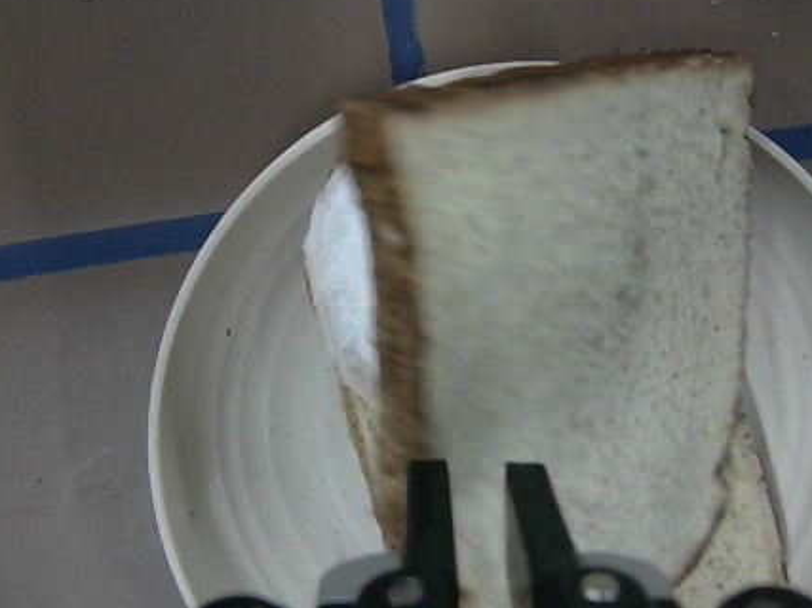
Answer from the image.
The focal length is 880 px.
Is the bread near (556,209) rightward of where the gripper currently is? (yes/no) yes
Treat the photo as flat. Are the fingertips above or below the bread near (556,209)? below
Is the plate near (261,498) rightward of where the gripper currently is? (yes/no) no
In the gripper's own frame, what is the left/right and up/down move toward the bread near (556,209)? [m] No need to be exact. 0.02 m to the right; 0.05 m up
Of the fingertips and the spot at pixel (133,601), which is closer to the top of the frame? the fingertips
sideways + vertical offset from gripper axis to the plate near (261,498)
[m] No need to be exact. 0.05 m to the left; 0.04 m down
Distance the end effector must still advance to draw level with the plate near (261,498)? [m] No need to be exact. 0.08 m
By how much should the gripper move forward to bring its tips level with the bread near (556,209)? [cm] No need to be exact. 3 cm
